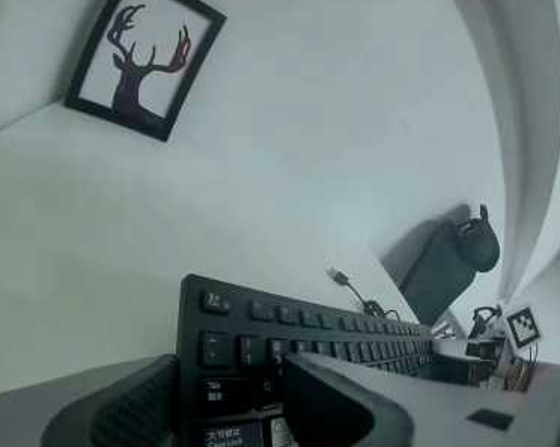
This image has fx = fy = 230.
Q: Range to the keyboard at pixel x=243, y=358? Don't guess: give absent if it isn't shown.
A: 3.9 inches
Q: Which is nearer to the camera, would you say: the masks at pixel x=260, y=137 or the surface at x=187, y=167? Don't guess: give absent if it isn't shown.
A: absent
